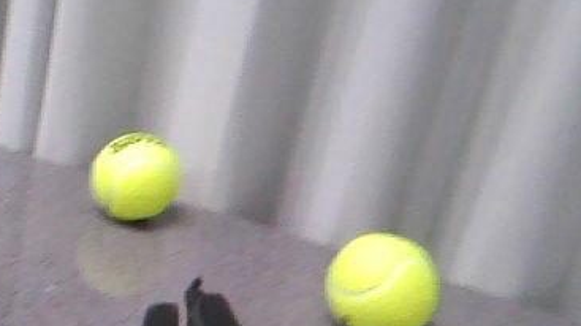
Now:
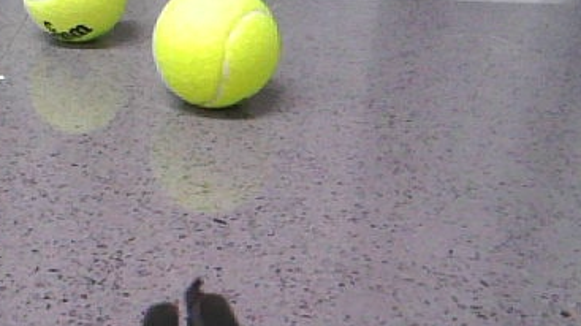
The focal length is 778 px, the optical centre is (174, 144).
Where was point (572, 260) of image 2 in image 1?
out of view
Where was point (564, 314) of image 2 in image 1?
out of view
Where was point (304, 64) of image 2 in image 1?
out of view
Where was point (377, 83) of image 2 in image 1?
out of view
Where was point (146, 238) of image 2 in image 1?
out of view
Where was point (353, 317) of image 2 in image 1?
out of view
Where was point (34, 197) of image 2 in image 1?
out of view
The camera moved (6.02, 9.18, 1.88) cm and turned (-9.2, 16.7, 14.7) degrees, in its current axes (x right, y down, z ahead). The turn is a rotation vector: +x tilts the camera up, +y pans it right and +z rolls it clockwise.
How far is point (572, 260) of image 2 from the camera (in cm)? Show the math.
In image 1: out of view, so can't triangulate
Estimated depth ≈ 30.1 cm
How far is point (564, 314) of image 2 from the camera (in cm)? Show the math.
In image 1: out of view, so can't triangulate
Estimated depth ≈ 27.1 cm
